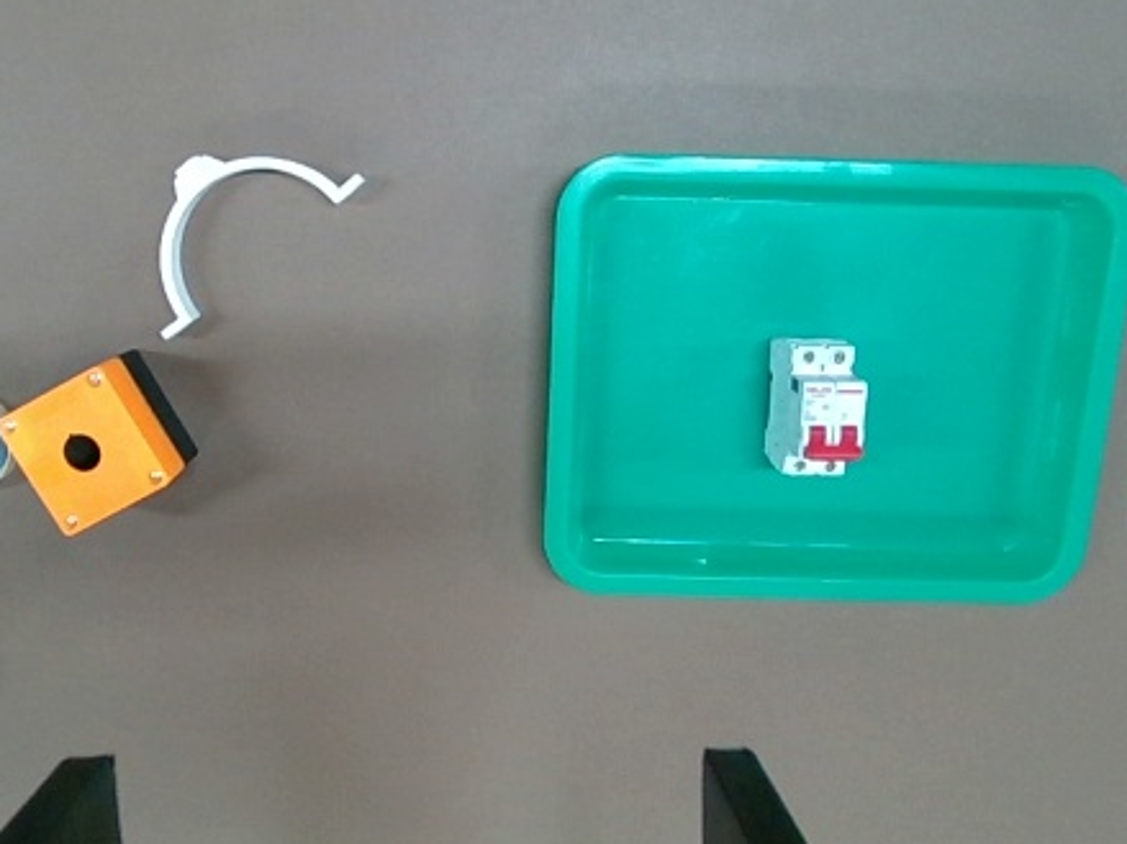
At the same range, which of the green tray located at <974, 283> or the orange box located at <101, 442> would return fewer points to a depth camera? Return JSON.
Answer:
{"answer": "the orange box"}
If this image were displayed normally, would the white clip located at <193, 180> show up on the right or left half? Return JSON.
Answer:
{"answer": "left"}
